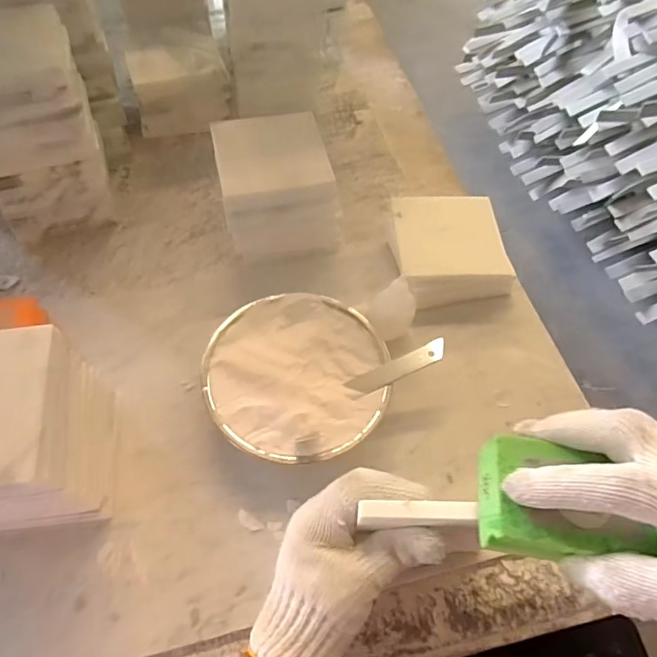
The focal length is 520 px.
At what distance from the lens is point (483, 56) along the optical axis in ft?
5.874

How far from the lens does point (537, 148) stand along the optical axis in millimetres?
1701

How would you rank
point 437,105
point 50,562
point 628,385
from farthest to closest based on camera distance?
point 437,105, point 628,385, point 50,562

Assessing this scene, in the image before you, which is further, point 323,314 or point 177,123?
point 177,123

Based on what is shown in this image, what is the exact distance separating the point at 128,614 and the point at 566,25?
174.7 centimetres

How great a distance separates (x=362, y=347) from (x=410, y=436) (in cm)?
8.3

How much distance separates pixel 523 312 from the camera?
516mm

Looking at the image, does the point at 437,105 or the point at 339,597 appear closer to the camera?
the point at 339,597

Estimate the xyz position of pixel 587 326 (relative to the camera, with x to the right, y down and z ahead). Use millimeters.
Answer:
(731, -6, 1503)

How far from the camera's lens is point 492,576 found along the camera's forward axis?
39.1 cm

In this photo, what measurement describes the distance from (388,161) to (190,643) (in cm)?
52.5

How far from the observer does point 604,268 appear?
1.495 meters

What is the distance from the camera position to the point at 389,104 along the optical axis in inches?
26.65

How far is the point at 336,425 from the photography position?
0.397 metres

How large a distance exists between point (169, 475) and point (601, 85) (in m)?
1.544

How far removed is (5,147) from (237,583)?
417mm

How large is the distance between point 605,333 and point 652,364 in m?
0.148

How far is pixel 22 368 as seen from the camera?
310 mm

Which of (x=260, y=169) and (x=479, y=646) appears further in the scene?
(x=260, y=169)

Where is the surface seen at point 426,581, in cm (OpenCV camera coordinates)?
(7.2, 18.7, 38.7)

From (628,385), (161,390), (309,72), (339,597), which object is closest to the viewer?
(339,597)

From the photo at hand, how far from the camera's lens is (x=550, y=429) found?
305 mm

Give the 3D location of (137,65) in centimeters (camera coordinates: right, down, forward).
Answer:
(-20.3, -27.9, 54.8)
